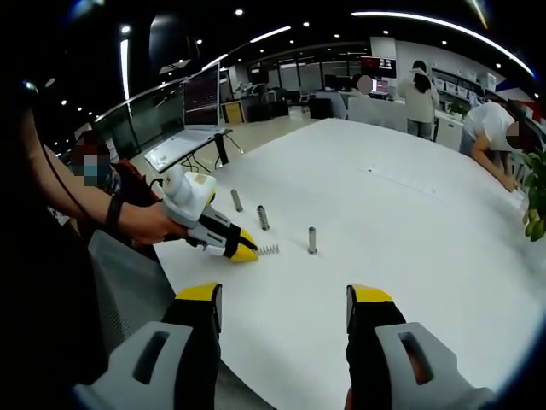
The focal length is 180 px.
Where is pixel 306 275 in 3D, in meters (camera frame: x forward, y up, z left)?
(0.278, -0.109, -0.043)

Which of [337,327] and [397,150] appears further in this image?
[397,150]

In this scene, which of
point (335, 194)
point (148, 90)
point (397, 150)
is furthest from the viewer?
point (148, 90)

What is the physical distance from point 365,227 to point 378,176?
223 mm

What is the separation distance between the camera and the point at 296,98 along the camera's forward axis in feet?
15.880

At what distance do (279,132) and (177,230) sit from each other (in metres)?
3.662

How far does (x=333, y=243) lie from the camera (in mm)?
319

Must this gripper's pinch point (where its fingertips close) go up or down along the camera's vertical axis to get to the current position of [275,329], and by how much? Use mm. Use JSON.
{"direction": "down", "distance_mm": 108}

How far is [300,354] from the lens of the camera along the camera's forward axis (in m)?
0.180

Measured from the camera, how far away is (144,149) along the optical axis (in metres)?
4.338

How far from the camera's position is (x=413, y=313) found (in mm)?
182

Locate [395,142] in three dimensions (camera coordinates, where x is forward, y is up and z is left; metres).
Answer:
(0.677, 0.310, -0.537)

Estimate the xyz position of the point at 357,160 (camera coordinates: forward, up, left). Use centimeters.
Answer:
(56.4, 16.6, -26.3)

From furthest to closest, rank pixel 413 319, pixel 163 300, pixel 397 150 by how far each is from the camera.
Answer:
pixel 397 150, pixel 163 300, pixel 413 319

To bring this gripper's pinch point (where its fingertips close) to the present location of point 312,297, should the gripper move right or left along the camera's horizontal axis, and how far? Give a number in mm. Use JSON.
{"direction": "right", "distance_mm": 45}

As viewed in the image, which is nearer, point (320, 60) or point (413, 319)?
point (413, 319)

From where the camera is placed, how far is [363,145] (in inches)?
25.90

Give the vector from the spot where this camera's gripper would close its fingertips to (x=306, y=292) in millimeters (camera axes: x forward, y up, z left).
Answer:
(129, -67, -37)

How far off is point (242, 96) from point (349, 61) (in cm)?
337.4

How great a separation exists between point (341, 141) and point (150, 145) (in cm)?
598.3

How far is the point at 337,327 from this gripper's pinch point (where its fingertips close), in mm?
149

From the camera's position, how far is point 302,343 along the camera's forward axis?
19.3 cm

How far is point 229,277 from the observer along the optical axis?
0.962ft

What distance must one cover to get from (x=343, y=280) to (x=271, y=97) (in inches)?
219.83

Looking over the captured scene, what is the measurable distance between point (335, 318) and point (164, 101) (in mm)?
6509

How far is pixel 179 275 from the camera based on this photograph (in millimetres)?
303

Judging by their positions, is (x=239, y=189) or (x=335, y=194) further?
(x=239, y=189)
